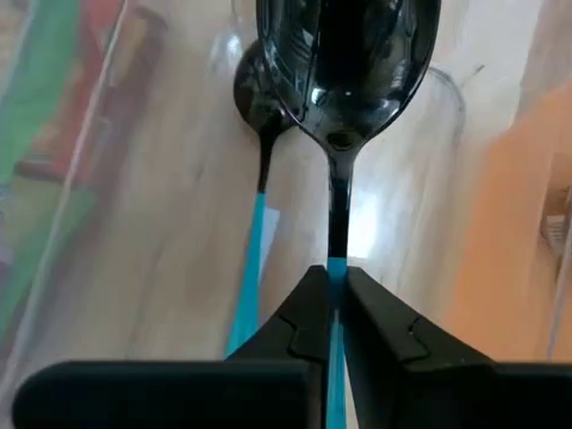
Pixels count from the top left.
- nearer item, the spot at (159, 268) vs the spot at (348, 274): the spot at (348, 274)
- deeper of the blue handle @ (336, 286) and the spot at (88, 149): the spot at (88, 149)
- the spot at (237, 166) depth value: 21.3 cm
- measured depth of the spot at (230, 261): 20.9 cm
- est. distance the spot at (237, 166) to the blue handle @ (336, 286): 13.4 cm
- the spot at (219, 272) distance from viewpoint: 20.8 cm
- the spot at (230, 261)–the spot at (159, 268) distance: 3.8 cm
